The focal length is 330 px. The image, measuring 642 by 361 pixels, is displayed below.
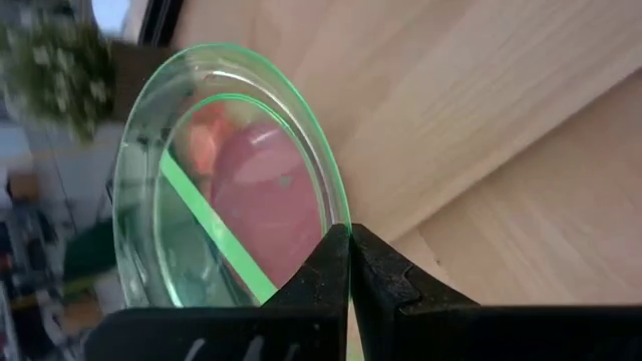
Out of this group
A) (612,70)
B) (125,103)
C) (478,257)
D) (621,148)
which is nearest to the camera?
(612,70)

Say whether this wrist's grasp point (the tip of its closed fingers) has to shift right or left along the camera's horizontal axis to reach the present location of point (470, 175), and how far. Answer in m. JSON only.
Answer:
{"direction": "right", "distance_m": 0.092}

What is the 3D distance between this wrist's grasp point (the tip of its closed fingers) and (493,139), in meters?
0.151

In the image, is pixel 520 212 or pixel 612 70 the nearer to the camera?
pixel 612 70

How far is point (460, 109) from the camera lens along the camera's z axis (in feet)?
0.730

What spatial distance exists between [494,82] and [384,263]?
0.600 feet

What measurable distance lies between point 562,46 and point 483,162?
0.078 meters

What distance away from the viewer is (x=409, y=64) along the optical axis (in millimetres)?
242

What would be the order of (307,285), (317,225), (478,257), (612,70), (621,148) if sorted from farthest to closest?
(478,257)
(621,148)
(612,70)
(317,225)
(307,285)

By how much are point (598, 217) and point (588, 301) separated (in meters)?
0.060

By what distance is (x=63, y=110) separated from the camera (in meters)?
0.434

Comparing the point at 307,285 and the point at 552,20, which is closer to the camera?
the point at 307,285

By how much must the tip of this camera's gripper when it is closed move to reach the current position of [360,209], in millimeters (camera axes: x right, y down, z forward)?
(23, 3, 180)

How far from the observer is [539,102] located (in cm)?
19.3

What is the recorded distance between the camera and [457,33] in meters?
0.217

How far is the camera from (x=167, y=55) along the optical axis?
524 millimetres

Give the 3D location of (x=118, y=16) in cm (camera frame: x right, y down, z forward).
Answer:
(-43.7, -35.8, 68.7)

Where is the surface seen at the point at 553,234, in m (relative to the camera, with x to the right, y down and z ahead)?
(0.166, 0.036, 0.232)

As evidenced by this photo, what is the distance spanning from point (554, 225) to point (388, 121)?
5.57 inches

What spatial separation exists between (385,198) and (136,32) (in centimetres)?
61.9

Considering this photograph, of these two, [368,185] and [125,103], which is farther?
[125,103]

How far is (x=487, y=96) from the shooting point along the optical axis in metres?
0.211

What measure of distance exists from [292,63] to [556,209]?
29.8 centimetres

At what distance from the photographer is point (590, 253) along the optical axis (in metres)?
0.219

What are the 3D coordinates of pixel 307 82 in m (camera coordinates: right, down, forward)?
(-0.015, -0.097, 0.311)

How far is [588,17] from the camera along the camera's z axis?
0.568 feet

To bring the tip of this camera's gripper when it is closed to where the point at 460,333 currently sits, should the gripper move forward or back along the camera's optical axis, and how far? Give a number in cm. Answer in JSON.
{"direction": "back", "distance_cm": 7.1}
